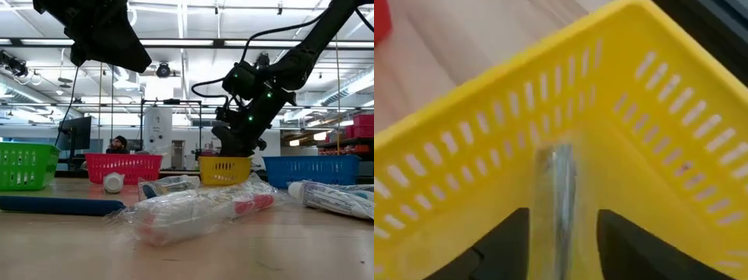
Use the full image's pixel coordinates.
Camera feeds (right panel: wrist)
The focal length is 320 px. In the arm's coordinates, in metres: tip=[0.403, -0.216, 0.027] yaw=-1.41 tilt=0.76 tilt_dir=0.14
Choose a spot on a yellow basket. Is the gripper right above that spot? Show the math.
Yellow basket: at (699, 174)
Going straight down, the gripper lands at: (563, 235)
Offset right in the picture ≈ 0.057 m
Offset up in the picture ≈ 0.024 m
Picture right, in the arm's axes = (cos(yaw), sin(yaw)) = (cos(-1.41), sin(-1.41)) = (0.160, -0.987)
Picture up, in the arm's axes = (-sin(yaw), cos(yaw)) = (0.987, 0.160)
Move = offset right × picture right + offset up × picture up = 0.057 × (0.160, -0.987) + 0.024 × (0.987, 0.160) = (0.033, -0.052) m
Goal = tip + move = (0.403, -0.216) + (0.033, -0.052) = (0.436, -0.268) m
Length of the move = √(0.033² + (-0.052)²) = 0.062 m
Lined up (within 0.02 m)? 0.062 ≥ 0.02, so no
